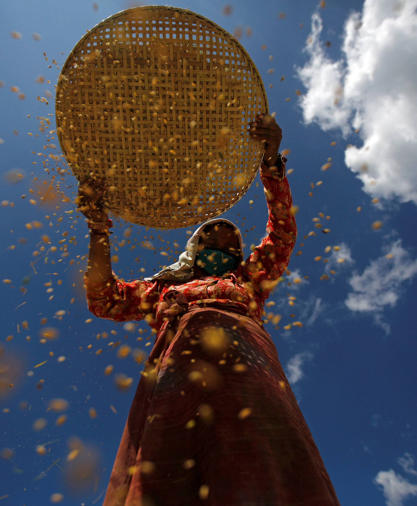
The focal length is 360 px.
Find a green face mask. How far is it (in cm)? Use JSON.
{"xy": [215, 261], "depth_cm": 121.1}
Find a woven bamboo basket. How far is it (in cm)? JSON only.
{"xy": [160, 115], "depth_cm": 98.7}
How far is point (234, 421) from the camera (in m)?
0.69
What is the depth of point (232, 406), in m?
0.71
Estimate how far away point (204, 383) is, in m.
0.74
